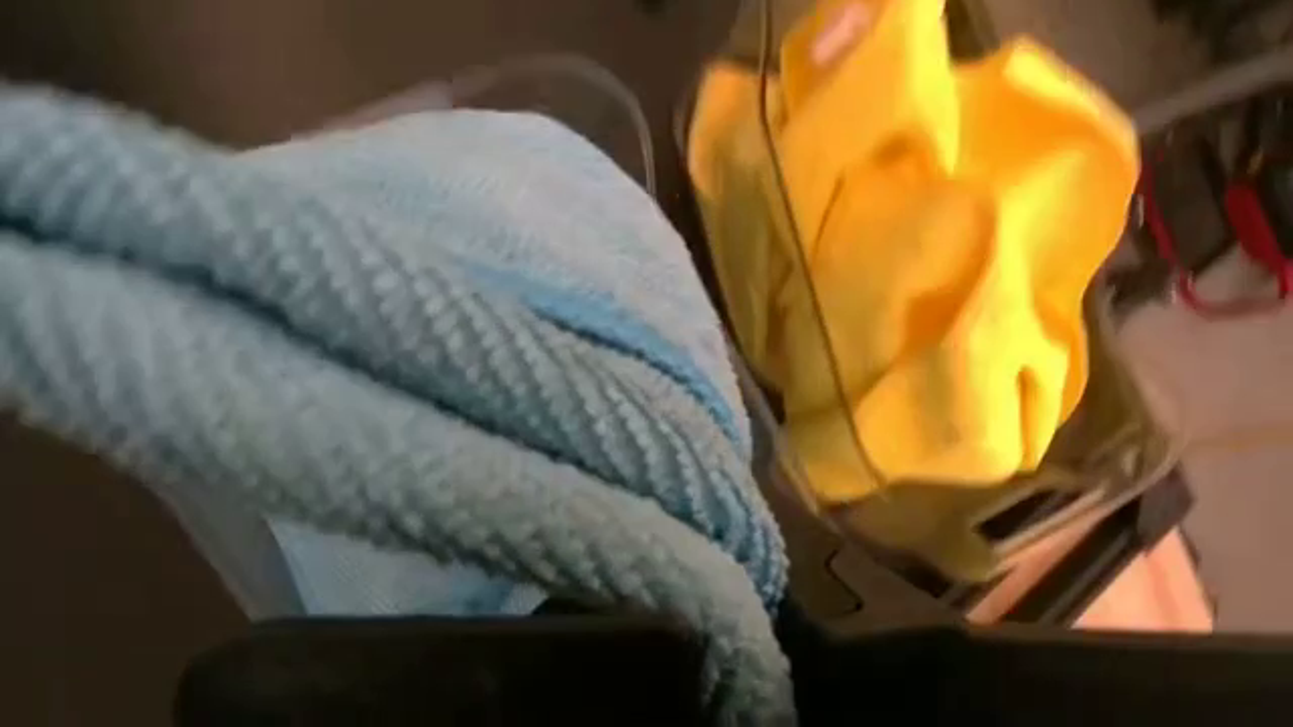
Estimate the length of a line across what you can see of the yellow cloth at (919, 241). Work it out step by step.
Physical span ≈ 18.2 cm
Endpoints: (715, 266), (1124, 216)
Apparent span = sqrt((1124 - 715)^2 + (266 - 216)^2) = 412 px
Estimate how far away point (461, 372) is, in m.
0.067
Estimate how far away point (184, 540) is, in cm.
24.3
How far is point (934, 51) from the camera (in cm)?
23.5
